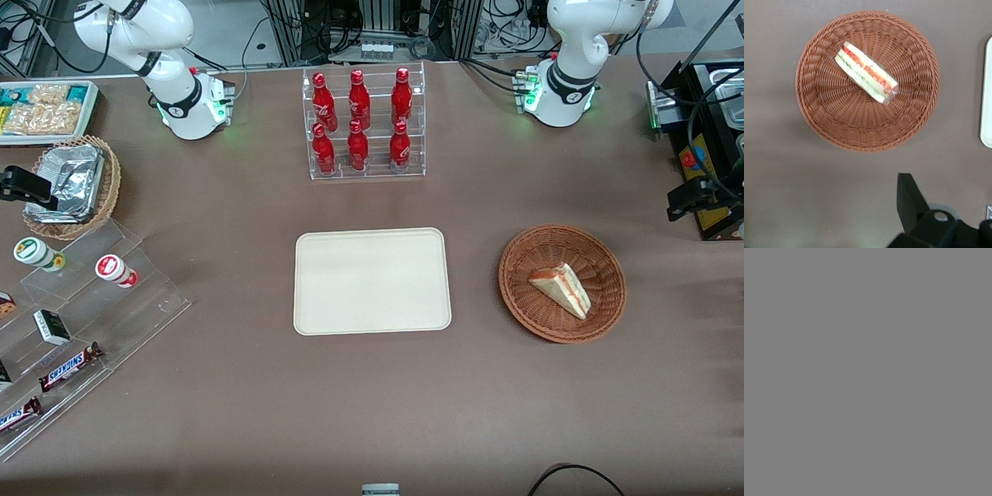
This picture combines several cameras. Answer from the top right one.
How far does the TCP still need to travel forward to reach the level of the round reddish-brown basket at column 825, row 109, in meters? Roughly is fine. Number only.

0.43

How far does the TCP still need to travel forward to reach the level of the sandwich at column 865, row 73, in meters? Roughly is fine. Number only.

0.34

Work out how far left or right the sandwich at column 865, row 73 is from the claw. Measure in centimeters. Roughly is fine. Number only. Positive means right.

6

